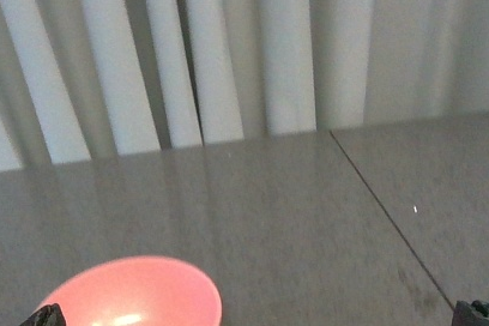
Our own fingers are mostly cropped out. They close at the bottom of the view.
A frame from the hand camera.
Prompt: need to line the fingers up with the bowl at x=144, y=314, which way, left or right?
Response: left

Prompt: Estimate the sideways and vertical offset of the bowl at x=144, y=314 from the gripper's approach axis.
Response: 5.7cm to the left; 19.7cm down

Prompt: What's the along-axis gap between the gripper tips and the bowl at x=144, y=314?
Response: roughly 21.3cm

